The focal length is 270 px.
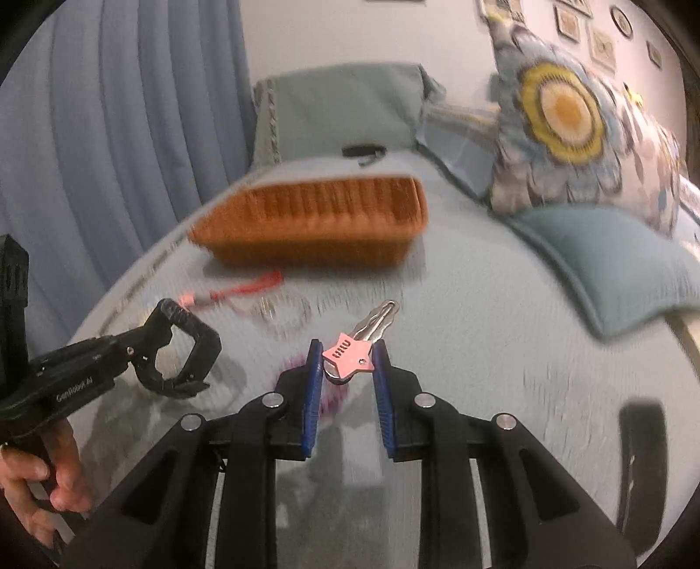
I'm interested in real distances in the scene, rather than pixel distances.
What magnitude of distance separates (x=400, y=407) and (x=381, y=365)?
0.026 meters

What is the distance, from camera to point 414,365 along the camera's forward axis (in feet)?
0.653

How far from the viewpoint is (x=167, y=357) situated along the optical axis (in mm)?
221

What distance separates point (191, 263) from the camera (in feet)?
1.221

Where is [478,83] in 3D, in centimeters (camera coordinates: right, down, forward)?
(67.5, -104.8, 99.7)

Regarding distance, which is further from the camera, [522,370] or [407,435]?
[522,370]

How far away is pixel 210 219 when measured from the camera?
0.338 meters

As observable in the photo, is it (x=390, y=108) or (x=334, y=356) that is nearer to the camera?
(x=334, y=356)

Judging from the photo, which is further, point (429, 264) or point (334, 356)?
point (429, 264)

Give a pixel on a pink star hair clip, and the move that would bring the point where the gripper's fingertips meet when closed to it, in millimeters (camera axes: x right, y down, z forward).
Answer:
[350,352], offset (0, -7, -13)

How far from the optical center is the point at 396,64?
903 millimetres

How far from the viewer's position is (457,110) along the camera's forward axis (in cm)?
65.6

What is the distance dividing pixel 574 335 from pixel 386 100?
1156 millimetres

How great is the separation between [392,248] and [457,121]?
631 mm

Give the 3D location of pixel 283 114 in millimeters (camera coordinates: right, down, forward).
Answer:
(-301, -774, 1029)

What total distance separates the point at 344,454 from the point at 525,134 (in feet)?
1.533

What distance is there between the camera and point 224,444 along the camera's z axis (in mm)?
58

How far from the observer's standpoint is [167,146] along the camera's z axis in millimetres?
621
